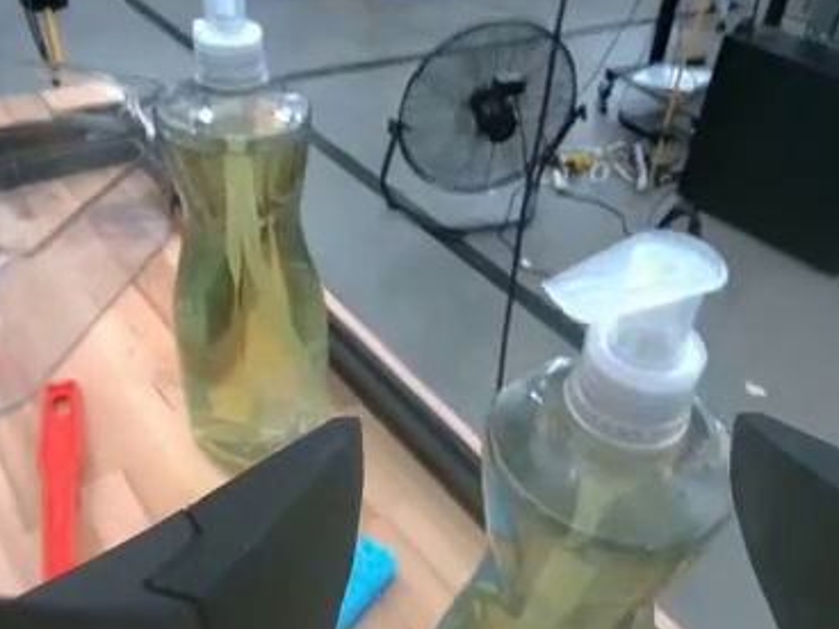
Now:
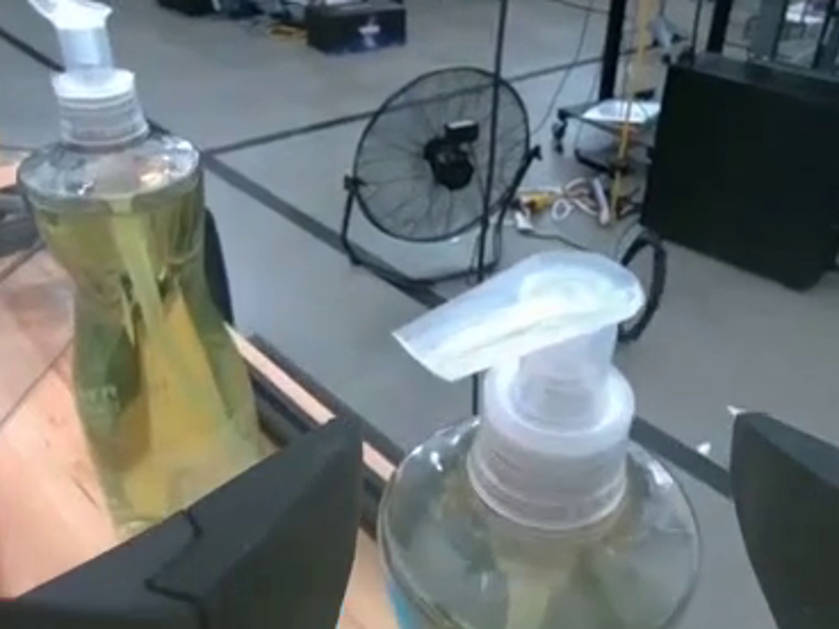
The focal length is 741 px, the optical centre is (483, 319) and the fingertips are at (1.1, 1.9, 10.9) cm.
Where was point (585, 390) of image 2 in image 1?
[669, 343]
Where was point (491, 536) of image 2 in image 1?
[577, 447]
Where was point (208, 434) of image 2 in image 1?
[288, 357]
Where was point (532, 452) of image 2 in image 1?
[621, 384]
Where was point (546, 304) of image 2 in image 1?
[649, 273]
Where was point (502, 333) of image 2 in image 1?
[613, 293]
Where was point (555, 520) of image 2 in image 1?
[629, 441]
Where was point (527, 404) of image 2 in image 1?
[622, 348]
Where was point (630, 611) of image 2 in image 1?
[677, 522]
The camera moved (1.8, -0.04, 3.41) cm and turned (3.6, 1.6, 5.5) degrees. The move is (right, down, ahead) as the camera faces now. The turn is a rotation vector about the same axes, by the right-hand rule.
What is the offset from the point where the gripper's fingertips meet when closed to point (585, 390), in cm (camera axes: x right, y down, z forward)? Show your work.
Match in image 1: (669, 343)
Lens distortion: small
Corrected for the turn = (669, 343) rotated by (-3.6, -1.6, -5.5) degrees = (651, 372)
Parallax in x = 651 - 585 = 66 px
Pixels from centre = 651 - 483 = 168 px
Depth = (focal length * move right - pixels from centre * move ahead) / parallax = (741 * 1.8 - 168 * 3.41) / 66 = (1333.8 - 572.88) / 66 = 760.92 / 66 = 11.5 cm
Right of the camera = (x - centre x) * depth / focal length = (585 - 483) * 11.5 / 741 = 1.6 cm
Down from the camera = (y - centre y) * depth / focal length = (390 - 319) * 11.5 / 741 = 1.1 cm
From the fingertips = (right, down, depth) - fingertips = (1.6, 1.1, 11.5) - (1.1, 1.9, 10.9) = (0.5, -0.8, 0.6) cm
Is that point where the fingertips would close? maybe
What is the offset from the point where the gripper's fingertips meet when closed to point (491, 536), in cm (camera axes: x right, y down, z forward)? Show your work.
Match in image 1: (577, 447)
Lens distortion: small
Corrected for the turn = (577, 447) rotated by (-3.6, -1.6, -5.5) degrees = (571, 486)
Parallax in x = 571 - 491 = 80 px
Pixels from centre = 571 - 483 = 88 px
Depth = (focal length * move right - pixels from centre * move ahead) / parallax = (741 * 1.8 - 88 * 3.41) / 80 = (1333.8 - 300.08) / 80 = 1033.72 / 80 = 12.9 cm
Right of the camera = (x - centre x) * depth / focal length = (491 - 483) * 12.9 / 741 = 0.1 cm
Down from the camera = (y - centre y) * depth / focal length = (536 - 319) * 12.9 / 741 = 3.8 cm
From the fingertips = (right, down, depth) - fingertips = (0.1, 3.8, 12.9) - (1.1, 1.9, 10.9) = (-1.0, 1.9, 2.0) cm
Is that point where the fingertips would close? no
